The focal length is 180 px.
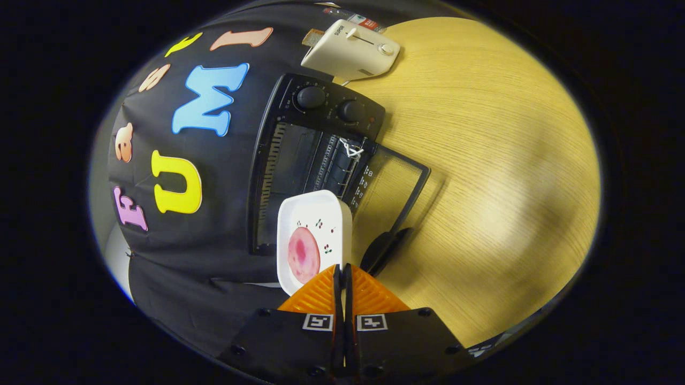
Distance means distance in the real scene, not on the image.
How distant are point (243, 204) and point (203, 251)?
1.510 ft

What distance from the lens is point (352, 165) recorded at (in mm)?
262

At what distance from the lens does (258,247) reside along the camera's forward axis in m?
0.287

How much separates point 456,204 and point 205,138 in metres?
0.794

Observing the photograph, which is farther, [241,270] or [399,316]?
[241,270]

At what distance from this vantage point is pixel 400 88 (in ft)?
0.766

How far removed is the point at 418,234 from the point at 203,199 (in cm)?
82.5

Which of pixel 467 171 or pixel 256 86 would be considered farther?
pixel 256 86

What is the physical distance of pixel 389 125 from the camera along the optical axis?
0.858ft

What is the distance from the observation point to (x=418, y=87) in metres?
0.205

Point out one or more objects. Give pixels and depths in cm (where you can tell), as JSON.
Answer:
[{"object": "white plate", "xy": [313, 219]}, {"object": "round pink slice", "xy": [303, 254]}, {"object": "wooden table", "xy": [481, 160], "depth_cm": 14.5}, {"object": "white tie", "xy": [351, 148]}]

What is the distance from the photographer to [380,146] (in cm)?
22.7

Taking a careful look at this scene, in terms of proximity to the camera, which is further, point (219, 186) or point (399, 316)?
point (219, 186)

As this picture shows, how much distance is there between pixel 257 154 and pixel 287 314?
0.701 feet

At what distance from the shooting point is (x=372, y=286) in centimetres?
10.4

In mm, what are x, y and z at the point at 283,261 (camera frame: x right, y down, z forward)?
(-90, 100, 223)

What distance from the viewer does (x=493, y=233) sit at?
13.1cm

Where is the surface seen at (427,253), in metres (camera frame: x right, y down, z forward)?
(0.103, 0.078, 0.198)
